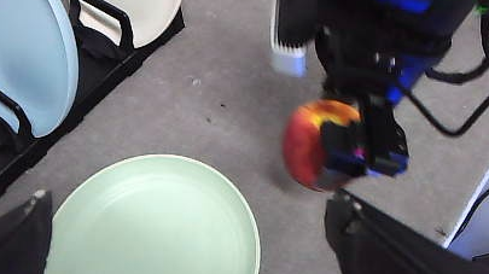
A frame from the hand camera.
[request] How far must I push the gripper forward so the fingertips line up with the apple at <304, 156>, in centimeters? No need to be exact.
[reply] The apple at <304, 156>: 29 centimeters.
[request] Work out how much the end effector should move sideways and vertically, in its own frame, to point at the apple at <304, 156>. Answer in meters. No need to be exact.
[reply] It's 0.09 meters right and 0.13 meters down.
